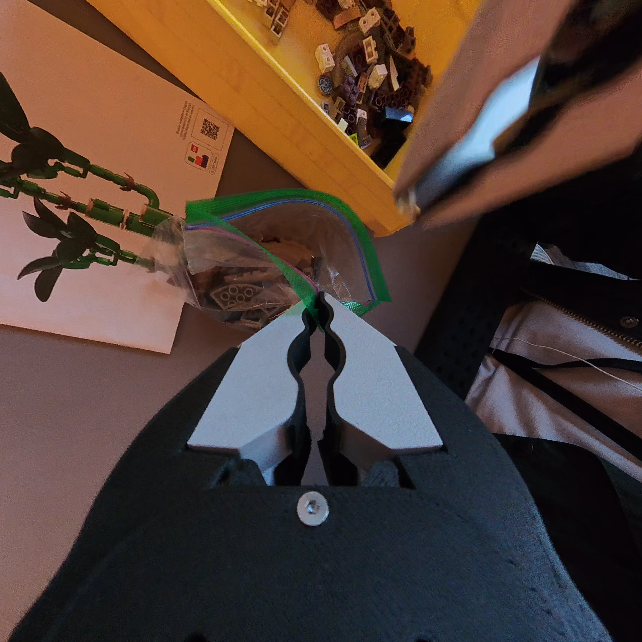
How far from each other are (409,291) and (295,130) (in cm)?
20.6

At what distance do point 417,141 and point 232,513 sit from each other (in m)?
0.115

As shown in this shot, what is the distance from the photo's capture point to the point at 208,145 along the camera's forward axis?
0.212m

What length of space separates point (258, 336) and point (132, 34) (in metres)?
0.231

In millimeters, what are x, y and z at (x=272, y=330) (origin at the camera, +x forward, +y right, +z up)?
(105, -19, -4)

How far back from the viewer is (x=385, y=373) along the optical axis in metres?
0.085

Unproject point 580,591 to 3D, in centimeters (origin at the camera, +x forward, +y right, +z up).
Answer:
(21.1, 20.4, -21.2)

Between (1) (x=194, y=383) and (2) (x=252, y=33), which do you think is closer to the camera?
(1) (x=194, y=383)

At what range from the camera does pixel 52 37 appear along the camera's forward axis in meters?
0.169

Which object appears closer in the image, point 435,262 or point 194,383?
point 194,383

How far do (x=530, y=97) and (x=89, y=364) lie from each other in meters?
0.284

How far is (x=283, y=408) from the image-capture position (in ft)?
0.243

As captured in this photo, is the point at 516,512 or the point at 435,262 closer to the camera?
the point at 516,512

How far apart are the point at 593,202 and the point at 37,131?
0.489 metres

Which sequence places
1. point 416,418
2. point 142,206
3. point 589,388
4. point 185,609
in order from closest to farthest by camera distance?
point 185,609 → point 416,418 → point 142,206 → point 589,388

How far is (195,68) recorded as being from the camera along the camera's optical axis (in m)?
0.172

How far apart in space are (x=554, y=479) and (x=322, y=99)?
16.11 inches

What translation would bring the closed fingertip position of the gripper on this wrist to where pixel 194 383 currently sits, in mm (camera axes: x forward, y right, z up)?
(-71, -38, -33)

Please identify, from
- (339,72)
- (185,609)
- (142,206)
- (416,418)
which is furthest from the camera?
(339,72)

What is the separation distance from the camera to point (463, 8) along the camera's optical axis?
0.760 feet

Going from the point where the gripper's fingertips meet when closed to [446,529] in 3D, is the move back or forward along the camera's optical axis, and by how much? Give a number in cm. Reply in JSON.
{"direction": "back", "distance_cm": 10.5}

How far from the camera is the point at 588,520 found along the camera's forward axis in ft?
0.732

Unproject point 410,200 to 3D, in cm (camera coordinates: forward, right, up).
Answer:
(9.9, 3.3, 4.5)

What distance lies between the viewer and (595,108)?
0.253 feet

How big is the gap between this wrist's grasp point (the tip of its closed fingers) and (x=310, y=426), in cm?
18.2

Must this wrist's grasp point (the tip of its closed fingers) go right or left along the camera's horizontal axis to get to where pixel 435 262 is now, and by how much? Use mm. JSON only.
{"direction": "right", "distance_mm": 139}

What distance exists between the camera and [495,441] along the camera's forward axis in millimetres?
65
